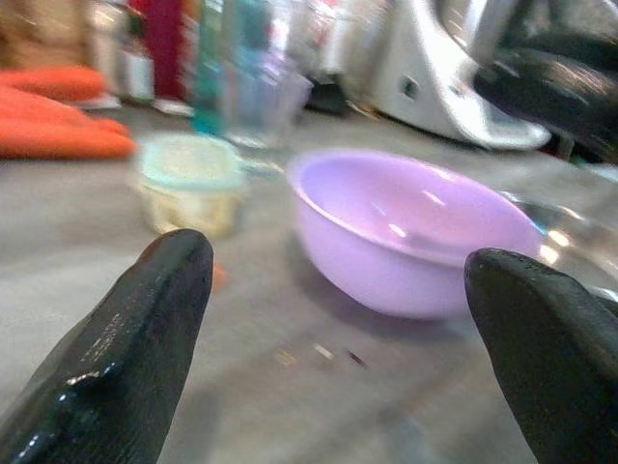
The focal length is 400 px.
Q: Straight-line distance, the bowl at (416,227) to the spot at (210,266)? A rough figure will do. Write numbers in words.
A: twenty-one centimetres
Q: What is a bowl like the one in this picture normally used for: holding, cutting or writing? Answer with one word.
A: Holding
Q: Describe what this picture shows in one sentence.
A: Two dark gripper fingers reach over a grey surface toward a light purple bowl, with a small lidded container, carrots and other kitchen items behind it.
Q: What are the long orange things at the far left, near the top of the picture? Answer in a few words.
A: They look like carrots
